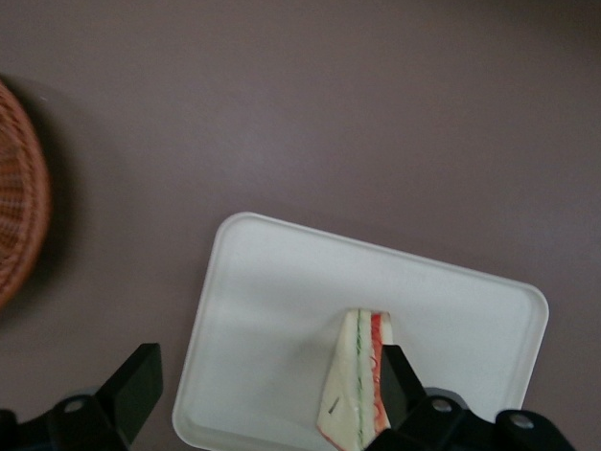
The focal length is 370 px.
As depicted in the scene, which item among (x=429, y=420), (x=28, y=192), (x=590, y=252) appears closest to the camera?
(x=429, y=420)

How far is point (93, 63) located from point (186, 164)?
0.141 m

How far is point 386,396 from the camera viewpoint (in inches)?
5.23

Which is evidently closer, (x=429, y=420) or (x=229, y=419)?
(x=429, y=420)

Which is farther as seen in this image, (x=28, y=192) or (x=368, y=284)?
(x=368, y=284)

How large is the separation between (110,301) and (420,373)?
35.2cm

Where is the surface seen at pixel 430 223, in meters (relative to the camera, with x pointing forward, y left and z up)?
(0.410, -0.144, 0.002)

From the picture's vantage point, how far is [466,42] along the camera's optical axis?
1.324 feet

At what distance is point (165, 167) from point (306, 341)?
0.799 ft

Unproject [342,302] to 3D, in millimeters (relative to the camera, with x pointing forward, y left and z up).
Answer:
(410, -47, -85)

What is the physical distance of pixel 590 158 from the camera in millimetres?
414

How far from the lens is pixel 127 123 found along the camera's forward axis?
1.290 ft

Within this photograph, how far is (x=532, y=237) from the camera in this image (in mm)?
415

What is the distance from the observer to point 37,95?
0.388 meters

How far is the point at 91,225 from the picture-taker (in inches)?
15.56

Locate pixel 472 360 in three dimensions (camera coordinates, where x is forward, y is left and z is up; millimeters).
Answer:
(417, -195, -154)

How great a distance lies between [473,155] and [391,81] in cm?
12.1

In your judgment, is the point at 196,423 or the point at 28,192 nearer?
the point at 28,192

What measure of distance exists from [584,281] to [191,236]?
44.5 centimetres

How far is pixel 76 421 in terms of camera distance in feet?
0.317

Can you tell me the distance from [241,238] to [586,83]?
416 mm

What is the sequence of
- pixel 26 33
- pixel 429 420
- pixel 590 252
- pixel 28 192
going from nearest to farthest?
pixel 429 420 < pixel 28 192 < pixel 26 33 < pixel 590 252

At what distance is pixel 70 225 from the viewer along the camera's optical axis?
1.293 ft
